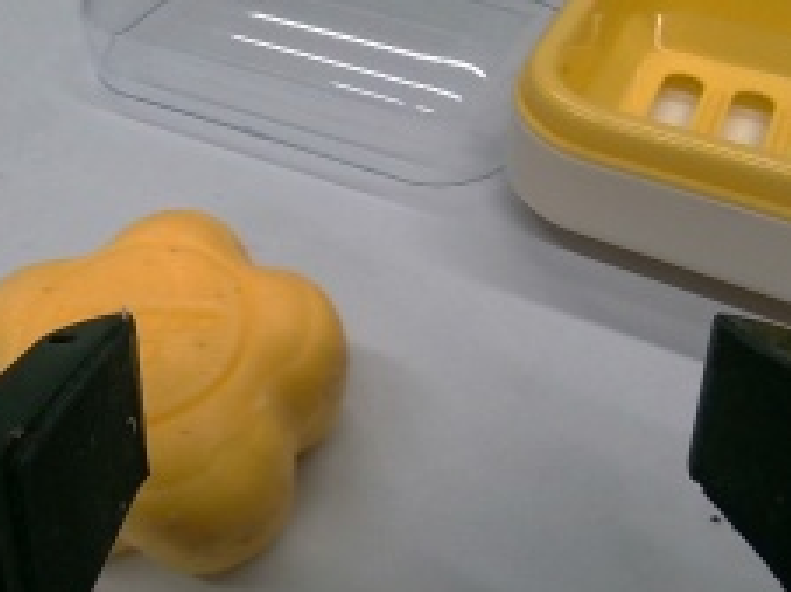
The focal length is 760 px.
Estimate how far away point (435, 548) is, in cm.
13.3
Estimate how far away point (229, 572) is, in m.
0.131
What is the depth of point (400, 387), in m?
0.153
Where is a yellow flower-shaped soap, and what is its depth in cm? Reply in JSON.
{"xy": [243, 352], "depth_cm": 11.8}
